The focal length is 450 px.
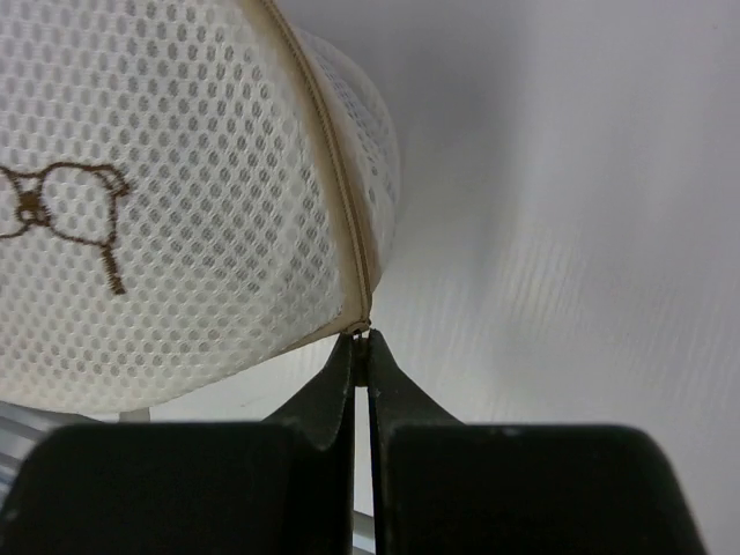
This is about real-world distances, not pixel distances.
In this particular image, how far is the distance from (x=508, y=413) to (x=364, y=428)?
7.19 inches

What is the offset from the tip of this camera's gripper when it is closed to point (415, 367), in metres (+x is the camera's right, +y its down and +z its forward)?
(0.028, 0.027, 0.095)

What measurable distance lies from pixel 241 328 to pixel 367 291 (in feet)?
0.12

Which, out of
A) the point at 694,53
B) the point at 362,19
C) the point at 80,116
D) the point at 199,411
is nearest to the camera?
the point at 80,116

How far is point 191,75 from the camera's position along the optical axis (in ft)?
0.38

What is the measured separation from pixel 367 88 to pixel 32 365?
0.18 m

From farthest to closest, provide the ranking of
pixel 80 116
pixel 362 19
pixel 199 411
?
pixel 199 411, pixel 362 19, pixel 80 116

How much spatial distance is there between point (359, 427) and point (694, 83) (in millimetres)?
213

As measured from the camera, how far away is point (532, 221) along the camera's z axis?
0.22m

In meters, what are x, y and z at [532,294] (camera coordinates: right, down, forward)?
(0.081, 0.008, 0.223)

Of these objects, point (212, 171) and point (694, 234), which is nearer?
point (212, 171)

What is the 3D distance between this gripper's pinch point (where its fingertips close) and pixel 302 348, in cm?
11.8

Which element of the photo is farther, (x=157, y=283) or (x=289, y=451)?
(x=157, y=283)

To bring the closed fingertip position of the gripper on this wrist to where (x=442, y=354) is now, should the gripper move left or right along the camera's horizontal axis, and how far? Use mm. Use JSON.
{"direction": "right", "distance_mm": 41}

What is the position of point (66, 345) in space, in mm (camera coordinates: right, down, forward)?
(-88, 19, 131)

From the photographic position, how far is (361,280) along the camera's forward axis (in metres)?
0.13

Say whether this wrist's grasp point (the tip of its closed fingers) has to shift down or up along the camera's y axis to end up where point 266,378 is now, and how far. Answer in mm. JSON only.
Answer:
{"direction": "down", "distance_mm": 39}

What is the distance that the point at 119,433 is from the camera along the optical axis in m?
0.03

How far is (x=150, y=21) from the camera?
0.11 metres

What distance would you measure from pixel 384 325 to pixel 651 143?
15.2 centimetres

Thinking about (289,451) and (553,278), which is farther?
(553,278)

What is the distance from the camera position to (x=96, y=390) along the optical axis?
0.13 meters

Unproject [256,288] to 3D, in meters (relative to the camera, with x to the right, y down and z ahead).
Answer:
(-0.032, 0.003, 0.128)

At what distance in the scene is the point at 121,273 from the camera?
126 millimetres

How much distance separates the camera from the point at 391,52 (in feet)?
0.73

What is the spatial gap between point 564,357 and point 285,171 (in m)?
0.17

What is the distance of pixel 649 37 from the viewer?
19.4cm
